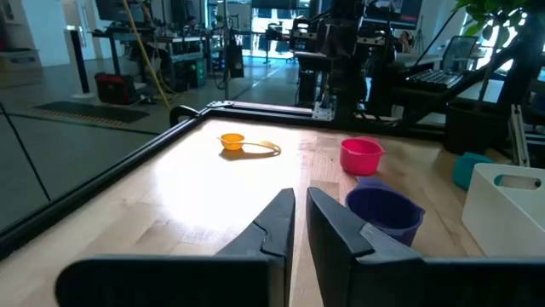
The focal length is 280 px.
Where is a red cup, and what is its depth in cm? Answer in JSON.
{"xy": [360, 157], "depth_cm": 47.9}
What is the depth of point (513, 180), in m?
0.374
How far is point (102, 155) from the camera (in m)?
2.482
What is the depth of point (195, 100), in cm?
427.5
